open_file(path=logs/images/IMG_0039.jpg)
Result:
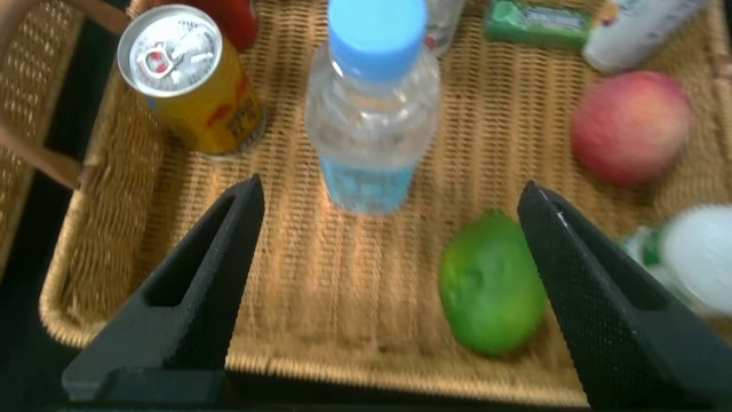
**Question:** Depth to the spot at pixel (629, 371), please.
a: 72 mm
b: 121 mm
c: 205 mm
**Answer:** a

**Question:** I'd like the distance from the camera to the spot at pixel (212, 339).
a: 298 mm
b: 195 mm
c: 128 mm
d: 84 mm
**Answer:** d

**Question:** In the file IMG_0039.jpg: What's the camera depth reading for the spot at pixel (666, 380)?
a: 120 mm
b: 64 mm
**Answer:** b

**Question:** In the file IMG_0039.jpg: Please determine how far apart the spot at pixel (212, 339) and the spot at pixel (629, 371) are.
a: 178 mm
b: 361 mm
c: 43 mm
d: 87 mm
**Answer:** d

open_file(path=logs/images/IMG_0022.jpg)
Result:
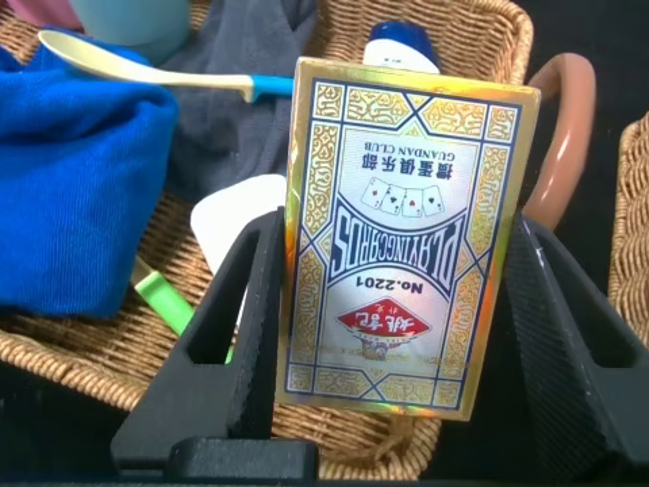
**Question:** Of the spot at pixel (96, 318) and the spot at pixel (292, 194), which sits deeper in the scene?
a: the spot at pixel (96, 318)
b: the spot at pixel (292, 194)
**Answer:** a

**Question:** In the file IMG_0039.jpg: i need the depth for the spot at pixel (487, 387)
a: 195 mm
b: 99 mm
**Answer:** a

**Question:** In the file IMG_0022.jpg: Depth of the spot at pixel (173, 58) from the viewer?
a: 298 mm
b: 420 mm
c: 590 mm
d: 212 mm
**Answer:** a

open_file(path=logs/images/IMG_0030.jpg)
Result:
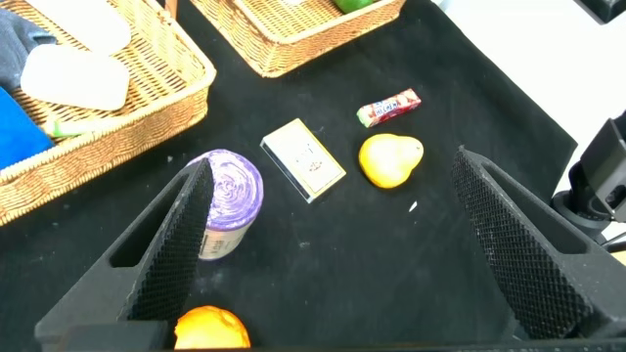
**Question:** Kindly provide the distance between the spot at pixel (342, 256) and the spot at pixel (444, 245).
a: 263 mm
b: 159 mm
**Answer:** b

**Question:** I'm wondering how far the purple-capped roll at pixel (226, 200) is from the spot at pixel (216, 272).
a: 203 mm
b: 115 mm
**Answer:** b

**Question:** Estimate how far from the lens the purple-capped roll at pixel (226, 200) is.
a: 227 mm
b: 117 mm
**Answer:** a

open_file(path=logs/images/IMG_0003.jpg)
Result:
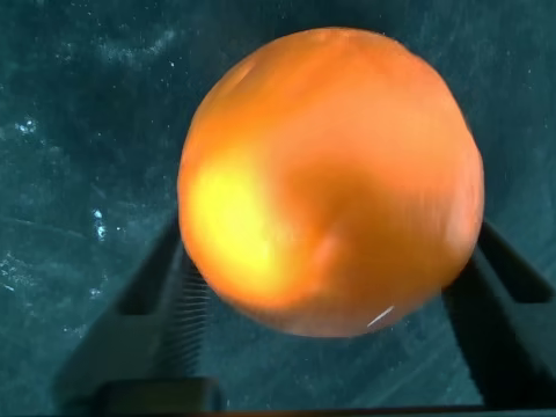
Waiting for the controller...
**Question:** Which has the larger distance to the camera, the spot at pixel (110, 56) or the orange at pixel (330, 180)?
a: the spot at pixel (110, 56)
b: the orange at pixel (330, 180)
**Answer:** a

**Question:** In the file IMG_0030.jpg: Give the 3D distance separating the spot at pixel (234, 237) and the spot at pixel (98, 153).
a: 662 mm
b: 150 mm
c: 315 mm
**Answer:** b

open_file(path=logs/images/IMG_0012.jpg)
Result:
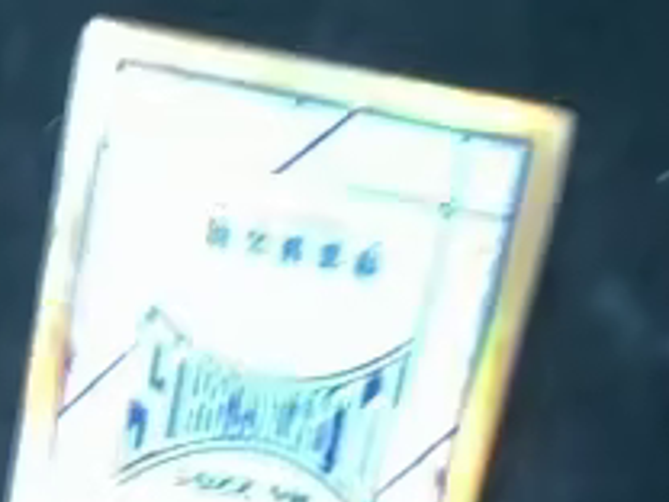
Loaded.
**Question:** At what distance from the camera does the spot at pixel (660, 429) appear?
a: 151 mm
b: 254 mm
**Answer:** a

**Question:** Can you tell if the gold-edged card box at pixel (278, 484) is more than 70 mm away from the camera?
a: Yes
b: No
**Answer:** a

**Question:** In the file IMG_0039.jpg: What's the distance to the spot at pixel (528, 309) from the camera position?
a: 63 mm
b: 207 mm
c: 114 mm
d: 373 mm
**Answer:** b

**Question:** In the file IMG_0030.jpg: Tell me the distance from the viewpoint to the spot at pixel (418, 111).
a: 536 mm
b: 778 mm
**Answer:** a

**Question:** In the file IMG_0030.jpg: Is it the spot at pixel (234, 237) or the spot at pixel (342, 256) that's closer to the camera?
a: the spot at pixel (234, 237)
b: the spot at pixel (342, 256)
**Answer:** a

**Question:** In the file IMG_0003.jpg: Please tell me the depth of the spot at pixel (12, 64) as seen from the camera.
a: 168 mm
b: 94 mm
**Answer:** b

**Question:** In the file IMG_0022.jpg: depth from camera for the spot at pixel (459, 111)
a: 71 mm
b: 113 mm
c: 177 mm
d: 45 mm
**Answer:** b

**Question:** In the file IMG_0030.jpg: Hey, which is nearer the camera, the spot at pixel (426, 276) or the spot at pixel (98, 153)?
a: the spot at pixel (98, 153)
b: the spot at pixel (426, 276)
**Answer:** a

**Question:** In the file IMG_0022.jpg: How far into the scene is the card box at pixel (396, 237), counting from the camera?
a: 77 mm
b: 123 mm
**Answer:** b

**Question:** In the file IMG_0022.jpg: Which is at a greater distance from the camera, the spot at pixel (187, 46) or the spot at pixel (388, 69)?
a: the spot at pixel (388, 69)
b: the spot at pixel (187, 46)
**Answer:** b

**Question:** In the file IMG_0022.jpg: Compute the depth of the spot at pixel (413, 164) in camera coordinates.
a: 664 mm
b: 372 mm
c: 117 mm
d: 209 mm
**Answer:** c

